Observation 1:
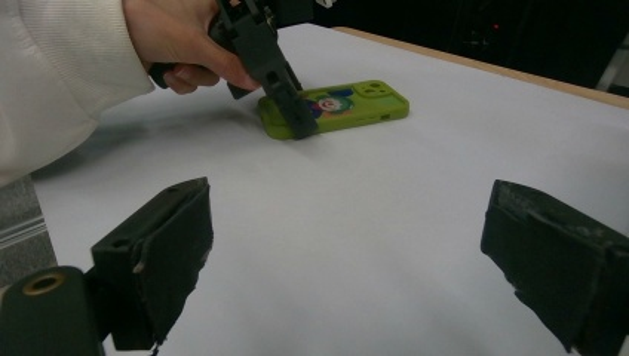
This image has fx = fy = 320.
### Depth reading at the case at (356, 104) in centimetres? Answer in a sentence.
Measured from the camera, the case at (356, 104) is 33.7 cm away.

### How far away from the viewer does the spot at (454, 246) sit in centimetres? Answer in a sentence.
The distance from the camera to the spot at (454, 246) is 20.2 cm.

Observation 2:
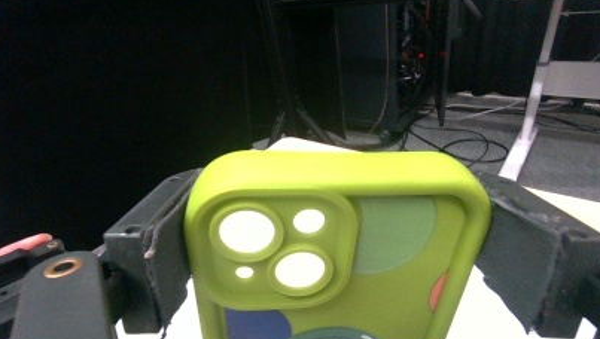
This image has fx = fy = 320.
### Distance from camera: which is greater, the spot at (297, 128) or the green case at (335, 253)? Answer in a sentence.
Comparing how far the spot at (297, 128) and the green case at (335, 253) are from the camera, the farther is the spot at (297, 128).

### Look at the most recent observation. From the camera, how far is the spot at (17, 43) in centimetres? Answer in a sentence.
The range from the camera to the spot at (17, 43) is 79.9 cm.

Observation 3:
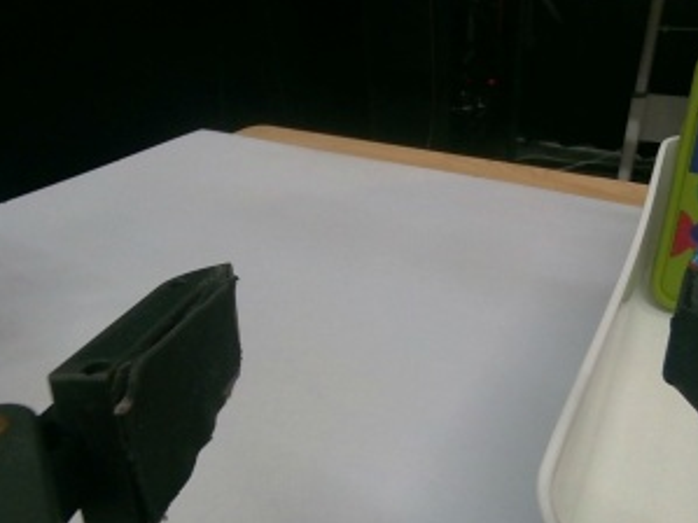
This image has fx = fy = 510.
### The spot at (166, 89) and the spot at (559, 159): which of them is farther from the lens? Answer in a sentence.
In this photo, of the spot at (166, 89) and the spot at (559, 159), the more distant one is the spot at (559, 159).

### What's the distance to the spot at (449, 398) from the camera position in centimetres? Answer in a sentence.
The camera's distance to the spot at (449, 398) comes out to 25.5 cm.

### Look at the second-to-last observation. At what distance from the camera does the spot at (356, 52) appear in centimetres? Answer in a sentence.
The estimated depth of the spot at (356, 52) from the camera is 145.7 cm.

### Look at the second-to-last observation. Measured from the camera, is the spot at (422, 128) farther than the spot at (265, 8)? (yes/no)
Yes

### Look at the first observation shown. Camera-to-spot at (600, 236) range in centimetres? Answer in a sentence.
The spot at (600, 236) has a depth from the camera of 6.2 cm.

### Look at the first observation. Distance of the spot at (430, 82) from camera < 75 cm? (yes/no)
Yes

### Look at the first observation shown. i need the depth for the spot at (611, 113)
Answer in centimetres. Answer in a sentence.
The z-distance from the camera to the spot at (611, 113) is 33.7 cm.

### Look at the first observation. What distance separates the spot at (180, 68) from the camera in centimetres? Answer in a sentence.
In camera coordinates, the spot at (180, 68) has a depth of 26.5 cm.

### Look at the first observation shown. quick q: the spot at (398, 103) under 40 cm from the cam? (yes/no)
Yes

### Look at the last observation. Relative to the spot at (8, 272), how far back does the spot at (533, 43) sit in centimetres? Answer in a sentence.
The depth of the spot at (533, 43) minus the depth of the spot at (8, 272) comes out to 107.1 cm.

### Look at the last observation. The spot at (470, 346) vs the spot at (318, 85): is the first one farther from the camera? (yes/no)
No

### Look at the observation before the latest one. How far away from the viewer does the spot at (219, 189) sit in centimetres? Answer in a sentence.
The spot at (219, 189) has a depth from the camera of 7.1 cm.

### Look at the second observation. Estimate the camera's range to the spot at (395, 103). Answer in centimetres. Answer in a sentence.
The camera depth at the spot at (395, 103) is 158.1 cm.

